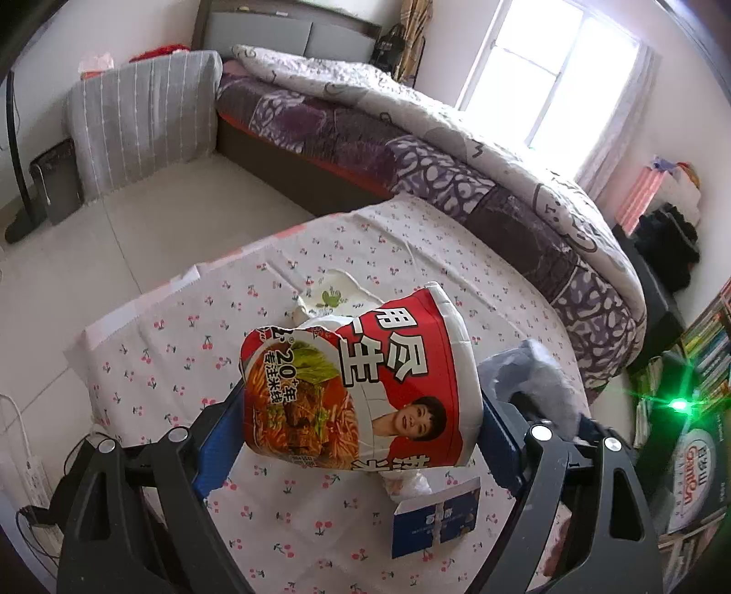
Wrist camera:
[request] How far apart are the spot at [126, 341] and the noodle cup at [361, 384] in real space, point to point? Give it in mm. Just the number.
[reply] 300
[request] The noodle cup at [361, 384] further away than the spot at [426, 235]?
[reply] no
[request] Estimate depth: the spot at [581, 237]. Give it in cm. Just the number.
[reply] 50.3
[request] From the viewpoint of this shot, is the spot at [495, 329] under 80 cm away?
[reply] yes
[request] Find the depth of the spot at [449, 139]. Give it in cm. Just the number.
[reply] 61.8
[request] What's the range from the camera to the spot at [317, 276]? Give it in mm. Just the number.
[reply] 372
